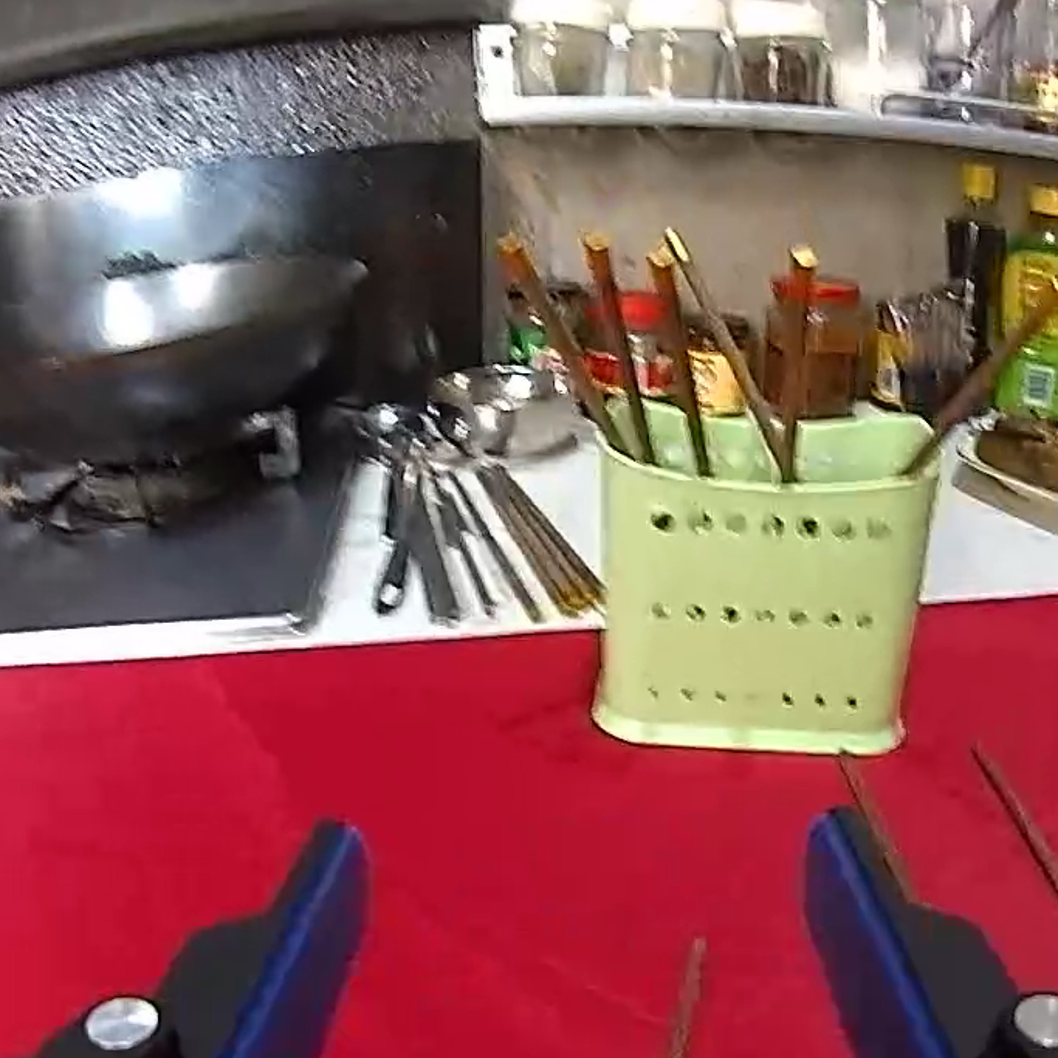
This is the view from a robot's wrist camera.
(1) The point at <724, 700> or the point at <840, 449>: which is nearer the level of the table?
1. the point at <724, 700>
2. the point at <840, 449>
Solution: 1
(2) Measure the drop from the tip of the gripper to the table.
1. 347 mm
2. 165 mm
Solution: 2
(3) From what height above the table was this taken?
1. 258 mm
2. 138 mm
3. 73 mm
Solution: 1
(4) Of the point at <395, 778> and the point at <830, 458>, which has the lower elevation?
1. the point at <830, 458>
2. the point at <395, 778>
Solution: 2
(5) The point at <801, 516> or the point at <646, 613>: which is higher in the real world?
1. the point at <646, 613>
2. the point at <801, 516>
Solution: 2
